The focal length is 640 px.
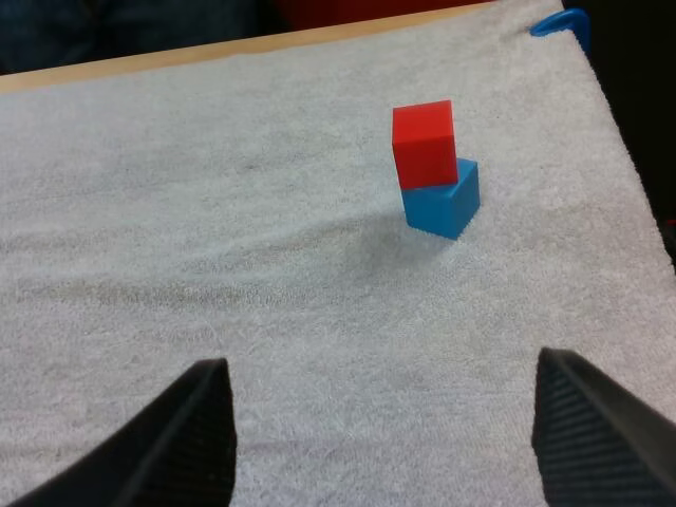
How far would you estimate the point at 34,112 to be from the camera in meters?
0.661

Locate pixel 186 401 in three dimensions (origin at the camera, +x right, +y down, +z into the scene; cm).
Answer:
(-2.4, 2.1, 9.7)

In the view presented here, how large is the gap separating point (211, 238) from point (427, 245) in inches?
6.34

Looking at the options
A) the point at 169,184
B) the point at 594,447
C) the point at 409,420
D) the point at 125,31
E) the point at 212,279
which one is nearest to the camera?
the point at 594,447

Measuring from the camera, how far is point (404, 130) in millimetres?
404

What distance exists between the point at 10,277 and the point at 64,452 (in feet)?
0.580

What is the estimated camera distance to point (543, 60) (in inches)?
22.18

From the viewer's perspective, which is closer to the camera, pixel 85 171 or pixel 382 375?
pixel 382 375

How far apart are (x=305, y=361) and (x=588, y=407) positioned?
299 mm

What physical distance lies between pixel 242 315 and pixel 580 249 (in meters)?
0.221

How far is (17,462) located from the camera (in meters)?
0.372

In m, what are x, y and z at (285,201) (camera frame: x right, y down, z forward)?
(-0.046, -0.048, 0.496)

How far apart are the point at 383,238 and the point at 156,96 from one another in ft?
1.050

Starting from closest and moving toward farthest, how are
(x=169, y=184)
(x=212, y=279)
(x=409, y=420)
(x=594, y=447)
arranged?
(x=594, y=447) → (x=409, y=420) → (x=212, y=279) → (x=169, y=184)

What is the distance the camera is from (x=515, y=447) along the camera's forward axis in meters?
0.328

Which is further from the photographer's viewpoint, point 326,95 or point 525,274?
point 326,95

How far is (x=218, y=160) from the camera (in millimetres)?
547

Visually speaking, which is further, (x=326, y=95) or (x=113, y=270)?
(x=326, y=95)

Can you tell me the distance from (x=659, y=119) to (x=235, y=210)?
0.814 metres

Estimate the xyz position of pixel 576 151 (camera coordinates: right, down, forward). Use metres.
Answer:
(0.170, -0.083, 0.477)

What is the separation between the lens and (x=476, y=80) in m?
0.561

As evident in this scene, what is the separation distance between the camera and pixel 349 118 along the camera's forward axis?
556mm

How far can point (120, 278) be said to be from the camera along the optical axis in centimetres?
46.6
